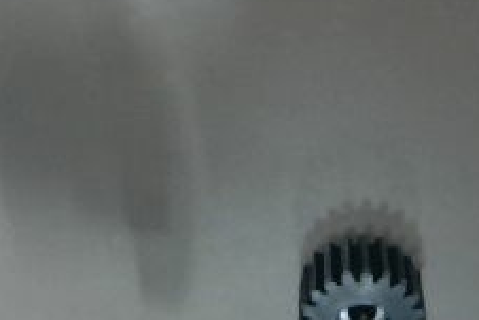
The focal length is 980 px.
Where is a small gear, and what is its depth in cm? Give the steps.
Position in the image: (361, 304)
Opposite edges: (299, 305), (424, 305)
Apparent size = 424 - 299 = 125 px
Actual size ≈ 2.1 cm
Depth = focal length * actual size / apparent size = 980 * 2.1 / 125 = 16.5 cm
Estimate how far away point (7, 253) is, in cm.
17.3
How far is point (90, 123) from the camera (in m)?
0.164
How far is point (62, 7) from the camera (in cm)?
15.7
